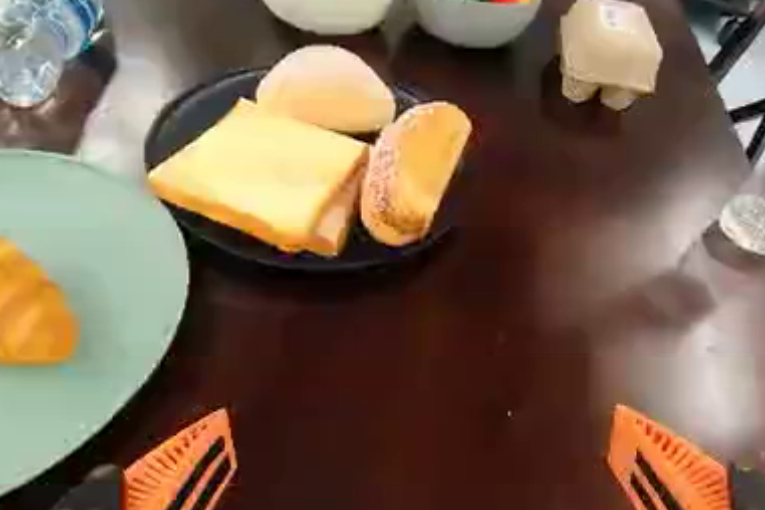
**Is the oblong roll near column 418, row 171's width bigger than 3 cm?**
Yes.

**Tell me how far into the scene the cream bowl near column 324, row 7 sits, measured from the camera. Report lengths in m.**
Close to 0.480 m.

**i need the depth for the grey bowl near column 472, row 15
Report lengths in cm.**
About 50.2 cm from the camera.

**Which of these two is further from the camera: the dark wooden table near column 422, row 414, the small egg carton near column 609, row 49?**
The small egg carton is further.

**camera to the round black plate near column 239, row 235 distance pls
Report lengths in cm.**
Roughly 32.5 cm from the viewpoint.

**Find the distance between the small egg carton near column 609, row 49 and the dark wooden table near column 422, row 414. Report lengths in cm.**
Best guess: 42.8 cm.

